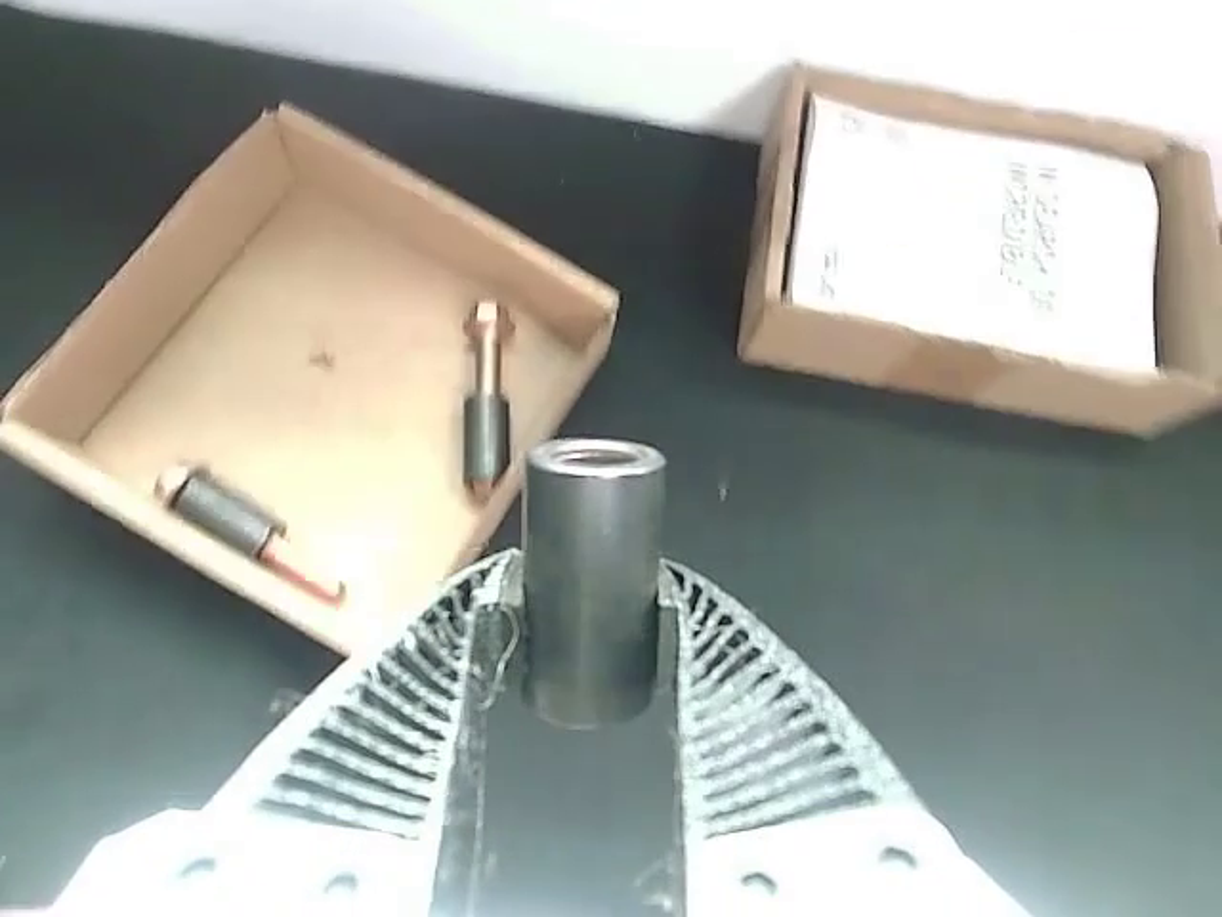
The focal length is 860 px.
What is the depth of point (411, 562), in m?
0.333
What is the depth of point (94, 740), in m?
0.305
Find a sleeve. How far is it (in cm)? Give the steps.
Location: (594, 505)
Edge pixels: (526, 581), (656, 586)
Size in the image = √((656 − 526)² + (586 − 581)²) = 130 px
True size ≈ 1.7 cm
Distance from the camera = focal length × true size ÷ size in the image = 860 × 1.7 ÷ 130 = 11.2 cm
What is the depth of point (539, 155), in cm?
40.6
